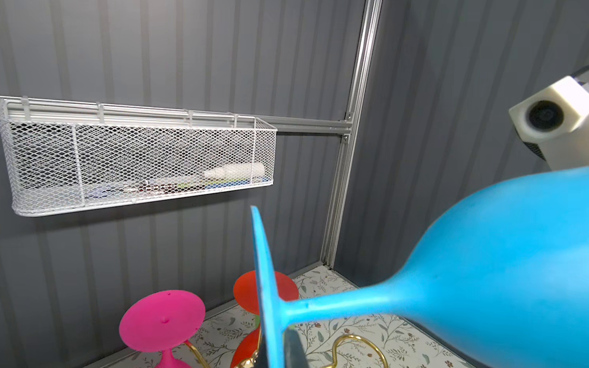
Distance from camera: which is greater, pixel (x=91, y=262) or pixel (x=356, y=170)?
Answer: Pixel (x=356, y=170)
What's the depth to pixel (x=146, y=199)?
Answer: 379mm
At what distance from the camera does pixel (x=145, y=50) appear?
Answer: 438mm
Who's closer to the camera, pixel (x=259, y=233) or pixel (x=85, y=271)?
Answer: Pixel (x=259, y=233)
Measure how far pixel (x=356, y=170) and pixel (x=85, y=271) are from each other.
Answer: 748mm
